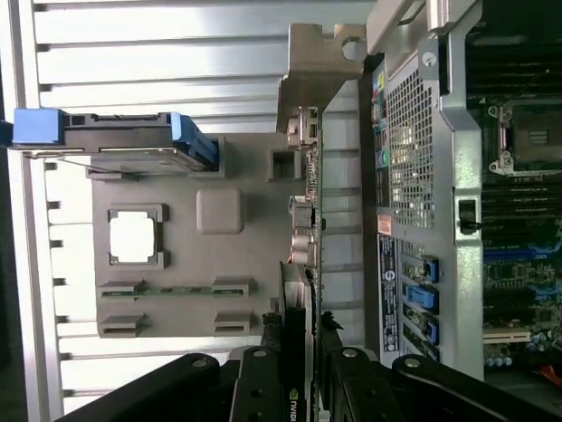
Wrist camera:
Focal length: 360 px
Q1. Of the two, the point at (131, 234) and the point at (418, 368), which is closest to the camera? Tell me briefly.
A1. That would be the point at (418, 368).

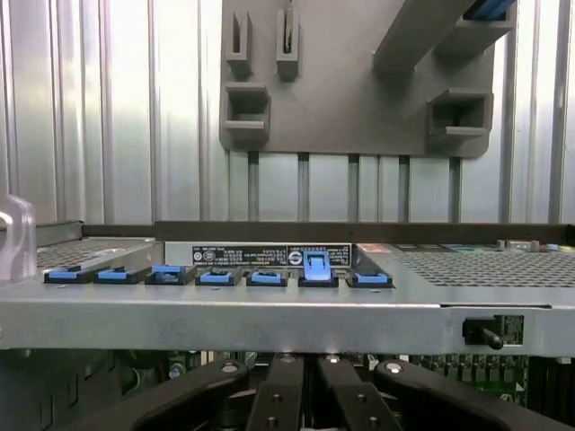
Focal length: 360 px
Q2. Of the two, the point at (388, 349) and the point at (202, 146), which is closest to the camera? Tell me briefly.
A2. That would be the point at (388, 349).

